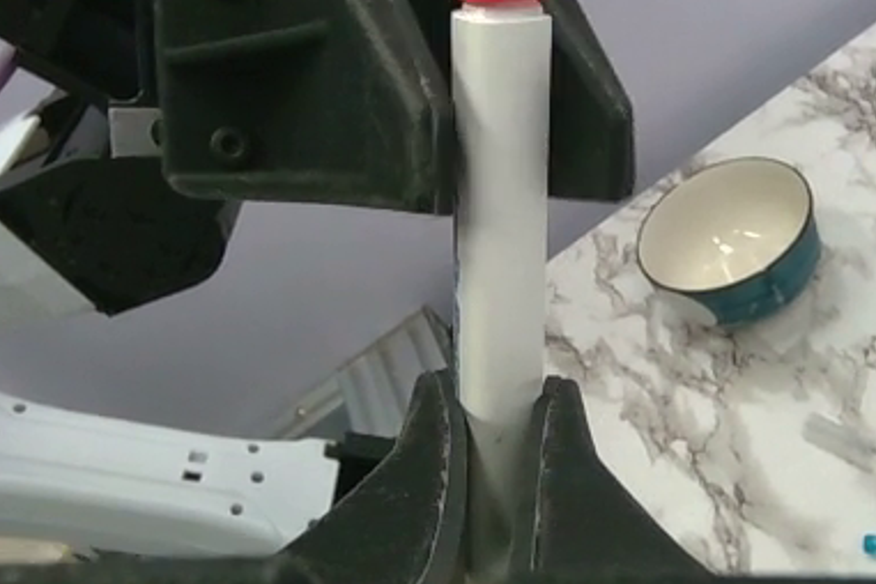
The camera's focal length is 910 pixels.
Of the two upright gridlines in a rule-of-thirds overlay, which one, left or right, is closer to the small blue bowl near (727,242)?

Right.

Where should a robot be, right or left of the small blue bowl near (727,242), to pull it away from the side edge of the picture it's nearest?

Left.

